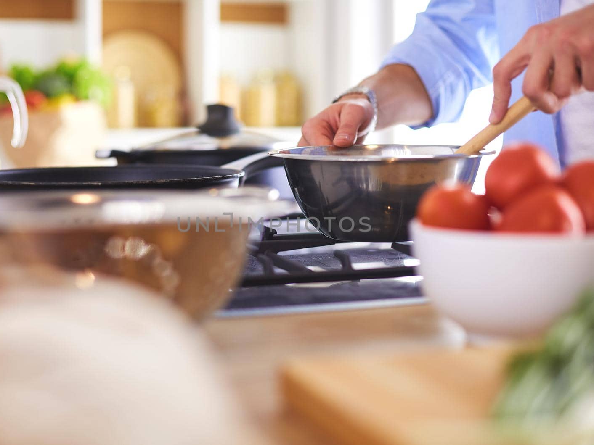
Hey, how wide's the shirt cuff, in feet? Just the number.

0.4

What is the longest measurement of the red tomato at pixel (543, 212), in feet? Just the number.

0.2

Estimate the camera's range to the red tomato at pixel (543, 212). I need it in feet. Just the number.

2.8

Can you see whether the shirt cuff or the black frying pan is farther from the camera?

shirt cuff

